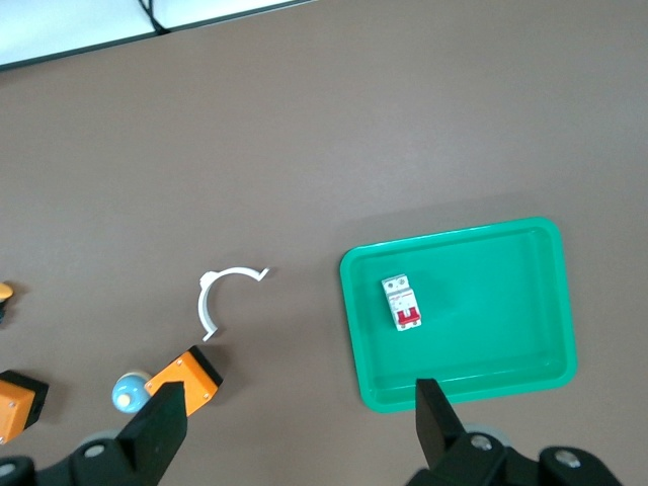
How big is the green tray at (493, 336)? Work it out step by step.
Physical span ≈ 33.0 cm
Edge pixels: (350, 333), (568, 298)
Apparent span = √((568 - 350)² + (333 - 298)²) = 221 px
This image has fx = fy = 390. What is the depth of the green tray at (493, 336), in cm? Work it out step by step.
Distance = focal length · physical span / apparent span = 390 · 33.0 / 221 = 58.2 cm
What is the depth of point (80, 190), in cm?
62.7
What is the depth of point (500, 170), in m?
0.597
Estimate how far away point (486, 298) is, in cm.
61.0
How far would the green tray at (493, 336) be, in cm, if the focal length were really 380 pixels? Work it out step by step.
Distance = focal length · physical span / apparent span = 380 · 33.0 / 221 = 56.7 cm
